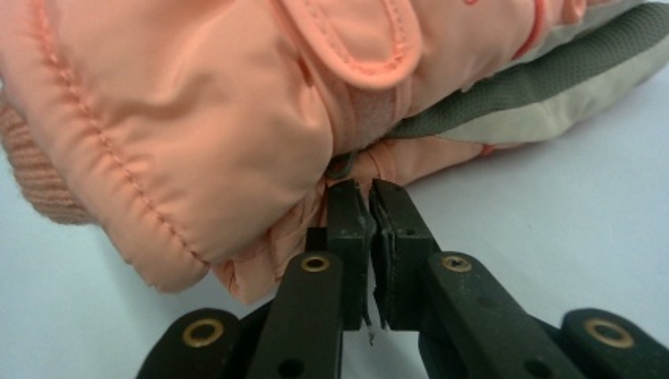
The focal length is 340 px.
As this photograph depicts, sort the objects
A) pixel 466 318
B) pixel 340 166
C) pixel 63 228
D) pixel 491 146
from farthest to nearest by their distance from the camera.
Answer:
pixel 63 228 → pixel 491 146 → pixel 340 166 → pixel 466 318

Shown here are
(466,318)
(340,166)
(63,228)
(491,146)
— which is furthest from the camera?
(63,228)

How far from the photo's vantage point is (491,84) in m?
0.113

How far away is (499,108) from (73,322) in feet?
0.558

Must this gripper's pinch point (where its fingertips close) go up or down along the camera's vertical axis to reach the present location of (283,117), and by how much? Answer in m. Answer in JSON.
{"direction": "up", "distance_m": 0.020}

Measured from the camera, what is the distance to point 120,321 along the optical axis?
12.5 cm

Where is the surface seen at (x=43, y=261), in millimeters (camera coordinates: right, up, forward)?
(-121, -30, 142)

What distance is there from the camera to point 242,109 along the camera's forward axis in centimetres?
6.3

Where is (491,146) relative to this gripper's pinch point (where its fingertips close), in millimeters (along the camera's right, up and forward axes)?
(47, 22, 9)

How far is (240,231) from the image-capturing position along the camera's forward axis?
2.75 inches

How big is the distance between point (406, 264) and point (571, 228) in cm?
8.2

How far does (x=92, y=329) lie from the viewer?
0.125 meters

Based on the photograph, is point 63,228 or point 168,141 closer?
point 168,141

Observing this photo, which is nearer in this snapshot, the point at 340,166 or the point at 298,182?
the point at 298,182

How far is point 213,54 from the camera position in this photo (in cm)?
6.2

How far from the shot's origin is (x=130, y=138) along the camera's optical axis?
61 millimetres

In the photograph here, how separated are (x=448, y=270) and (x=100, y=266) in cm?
13.8

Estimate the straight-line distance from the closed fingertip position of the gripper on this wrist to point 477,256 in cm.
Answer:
4.5

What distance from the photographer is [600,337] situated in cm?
5.2

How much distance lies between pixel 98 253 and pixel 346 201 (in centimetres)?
11.5

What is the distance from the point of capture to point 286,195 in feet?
0.237

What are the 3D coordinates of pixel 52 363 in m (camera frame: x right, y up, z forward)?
(-0.099, -0.062, 0.121)

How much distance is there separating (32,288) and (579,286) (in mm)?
202

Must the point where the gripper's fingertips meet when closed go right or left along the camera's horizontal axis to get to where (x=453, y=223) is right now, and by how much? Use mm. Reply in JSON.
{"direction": "right", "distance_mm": 35}

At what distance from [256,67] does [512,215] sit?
10.5 cm

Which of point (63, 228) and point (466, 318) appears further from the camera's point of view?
point (63, 228)

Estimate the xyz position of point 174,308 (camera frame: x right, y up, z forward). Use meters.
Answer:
(-0.059, -0.044, 0.126)
